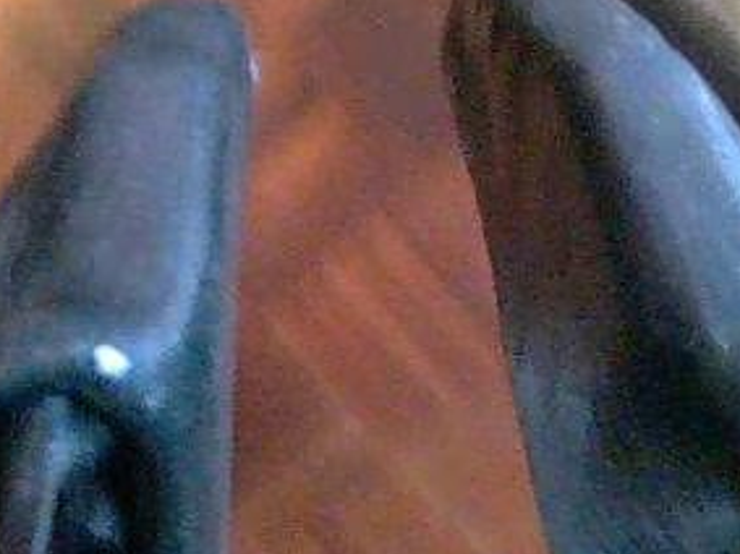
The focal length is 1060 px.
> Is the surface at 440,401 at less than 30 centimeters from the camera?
No.
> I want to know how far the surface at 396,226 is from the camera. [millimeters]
703 millimeters.
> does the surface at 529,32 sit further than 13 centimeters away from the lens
No.
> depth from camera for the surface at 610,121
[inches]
3 inches.
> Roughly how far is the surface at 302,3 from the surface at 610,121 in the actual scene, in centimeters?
63 centimeters.
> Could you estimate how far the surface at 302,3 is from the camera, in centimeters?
68 centimeters.
